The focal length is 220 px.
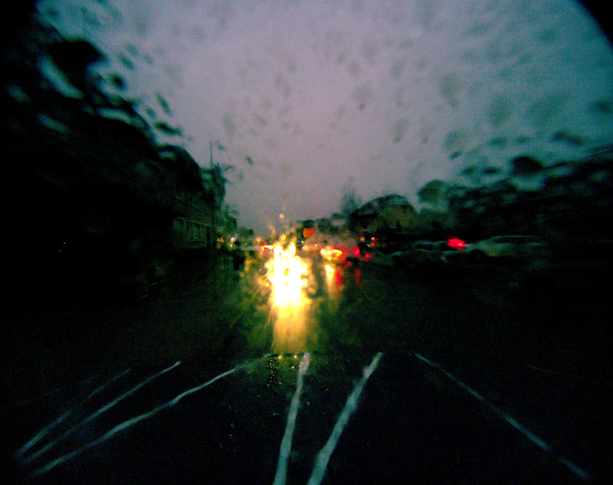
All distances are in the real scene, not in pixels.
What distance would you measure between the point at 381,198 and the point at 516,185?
77.4 feet

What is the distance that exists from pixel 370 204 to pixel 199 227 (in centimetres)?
3794

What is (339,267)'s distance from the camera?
43.7ft

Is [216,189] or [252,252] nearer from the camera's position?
[216,189]

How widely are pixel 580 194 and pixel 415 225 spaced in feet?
87.2

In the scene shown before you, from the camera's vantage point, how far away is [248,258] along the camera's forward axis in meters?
17.2

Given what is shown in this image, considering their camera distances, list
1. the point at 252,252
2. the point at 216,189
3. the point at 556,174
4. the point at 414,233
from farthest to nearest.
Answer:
1. the point at 414,233
2. the point at 556,174
3. the point at 252,252
4. the point at 216,189

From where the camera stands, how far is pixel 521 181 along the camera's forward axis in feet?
97.0

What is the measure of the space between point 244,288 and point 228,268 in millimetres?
4242

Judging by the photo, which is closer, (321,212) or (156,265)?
(156,265)

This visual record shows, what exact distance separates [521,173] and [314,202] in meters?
30.3

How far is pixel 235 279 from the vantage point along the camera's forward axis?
10006mm

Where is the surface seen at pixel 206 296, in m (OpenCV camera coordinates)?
(-3.19, 1.61, 6.80)

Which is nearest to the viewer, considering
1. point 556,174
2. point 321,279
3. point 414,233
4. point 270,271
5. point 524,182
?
point 321,279

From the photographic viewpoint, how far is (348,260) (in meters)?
13.3

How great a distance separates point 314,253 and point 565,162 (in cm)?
3323

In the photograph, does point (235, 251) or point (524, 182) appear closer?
point (235, 251)

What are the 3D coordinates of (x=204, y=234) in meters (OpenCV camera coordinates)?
(-10.55, -1.05, 22.08)

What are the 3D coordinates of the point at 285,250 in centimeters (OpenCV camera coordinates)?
(-219, 51, 2090)

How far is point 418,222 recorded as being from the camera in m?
47.8

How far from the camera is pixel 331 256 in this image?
49.6ft

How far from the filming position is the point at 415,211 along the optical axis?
47.5m

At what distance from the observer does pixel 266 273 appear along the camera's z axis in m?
11.8
